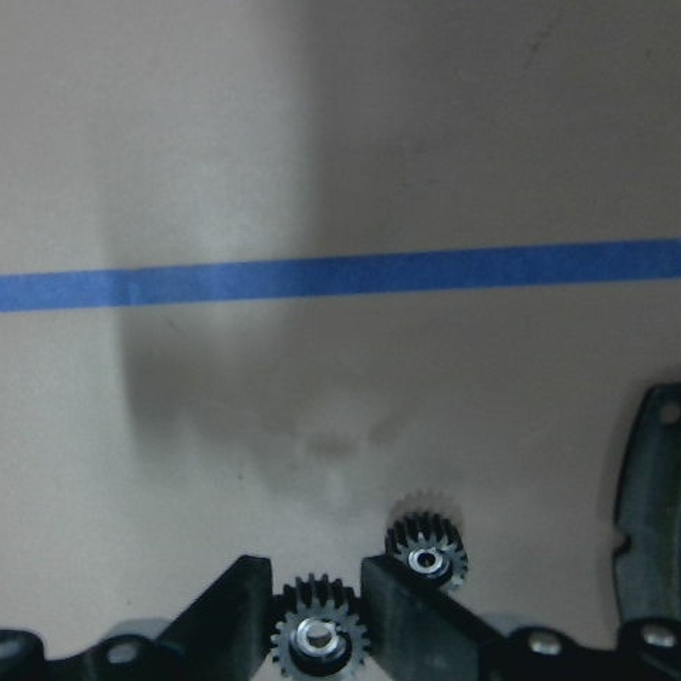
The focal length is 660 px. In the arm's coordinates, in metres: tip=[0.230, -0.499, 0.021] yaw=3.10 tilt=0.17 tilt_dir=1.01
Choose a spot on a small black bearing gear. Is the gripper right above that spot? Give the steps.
Small black bearing gear: pixel (322, 640)
Spot straight below the gripper: (313, 579)
Gap right in the image ≈ 0.002 m
Gap up in the image ≈ -0.002 m
Image right, in the arm's axes = (cos(yaw), sin(yaw)) = (cos(3.10), sin(3.10)) = (-0.999, 0.042)
Image up, in the arm's axes = (-sin(yaw), cos(yaw)) = (-0.042, -0.999)
Move = gap right × image right + gap up × image up = 0.002 × (-0.999, 0.042) + (-0.002) × (-0.042, -0.999) = (-0.002, 0.002) m
Goal = tip + move = (0.230, -0.499) + (-0.002, 0.002) = (0.228, -0.497) m
Distance to move = √((-0.002)² + 0.002²) = 0.003 m
Lined up (within 0.02 m)? 0.003 < 0.02, so yes
